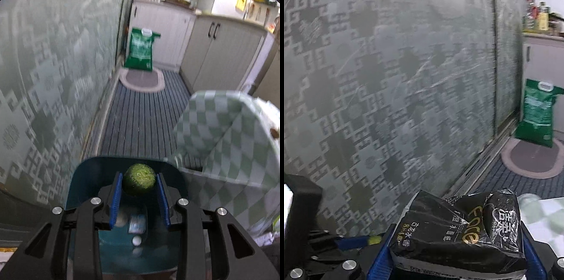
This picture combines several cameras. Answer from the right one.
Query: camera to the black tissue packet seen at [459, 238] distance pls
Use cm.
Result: 8.3 cm
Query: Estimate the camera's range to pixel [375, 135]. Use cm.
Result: 41.2 cm
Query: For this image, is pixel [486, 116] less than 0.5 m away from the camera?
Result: nope
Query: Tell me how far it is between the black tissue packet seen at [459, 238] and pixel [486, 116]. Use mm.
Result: 838 mm
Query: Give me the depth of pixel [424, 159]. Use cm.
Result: 56.2 cm
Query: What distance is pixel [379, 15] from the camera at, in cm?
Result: 33.8 cm
